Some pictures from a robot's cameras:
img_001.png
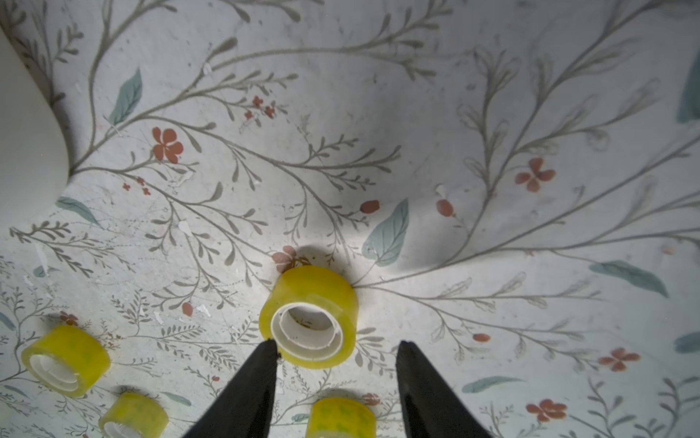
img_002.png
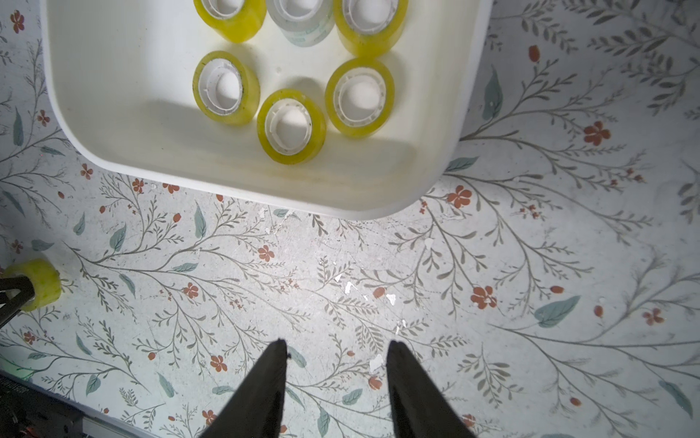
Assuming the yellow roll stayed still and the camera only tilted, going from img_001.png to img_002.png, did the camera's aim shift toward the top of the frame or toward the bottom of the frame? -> toward the bottom of the frame
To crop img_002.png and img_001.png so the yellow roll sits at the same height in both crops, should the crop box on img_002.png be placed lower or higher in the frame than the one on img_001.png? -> higher
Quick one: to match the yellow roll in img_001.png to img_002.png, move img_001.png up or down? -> up
